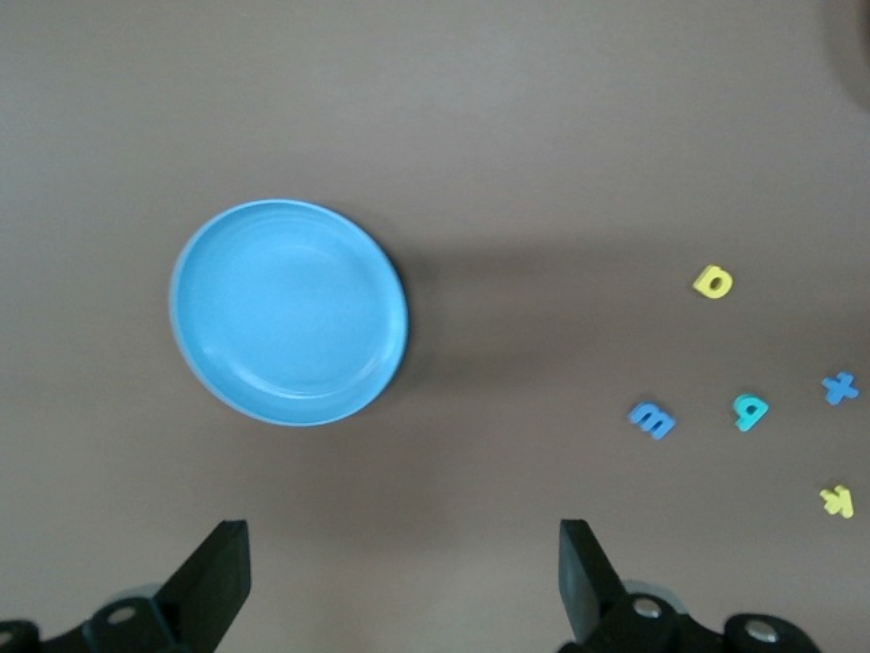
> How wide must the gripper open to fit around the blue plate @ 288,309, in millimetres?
Probably around 198 millimetres.
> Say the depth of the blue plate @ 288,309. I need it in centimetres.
It's 45.6 centimetres away.
